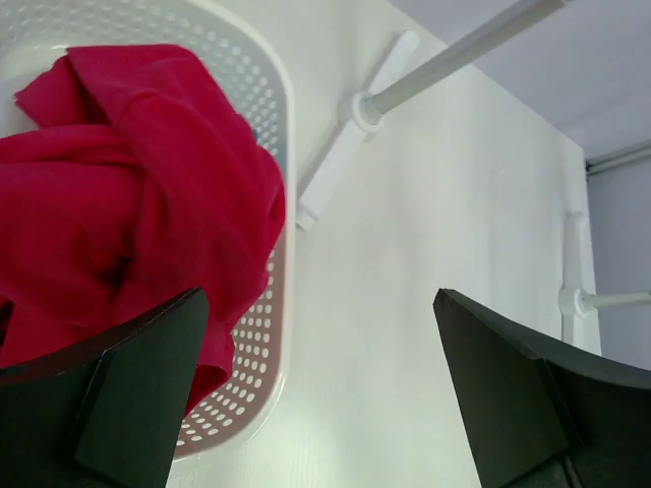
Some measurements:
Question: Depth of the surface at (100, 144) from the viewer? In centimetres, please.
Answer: 17.4 centimeters

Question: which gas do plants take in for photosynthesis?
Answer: carbon dioxide

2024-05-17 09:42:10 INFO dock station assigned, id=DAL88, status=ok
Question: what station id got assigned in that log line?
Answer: the assigned station id is DAL88.

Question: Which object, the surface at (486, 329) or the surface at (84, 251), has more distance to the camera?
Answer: the surface at (84, 251)

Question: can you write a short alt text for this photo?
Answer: a robot gripper's view of some fabric in a perforated laundry basket on a pale surface.

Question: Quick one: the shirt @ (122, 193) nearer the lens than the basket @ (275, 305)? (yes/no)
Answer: yes

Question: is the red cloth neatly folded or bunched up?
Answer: the red cloth is bunched up in a loose heap.

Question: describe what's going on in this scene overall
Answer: two dark gripper fingers reach in from the bottom of the view over a pale tabletop. on the left there's a white plastic basket with holes in its side, holding a crumpled red cloth. a couple of white poles on flat feet stand on the surface toward the right.

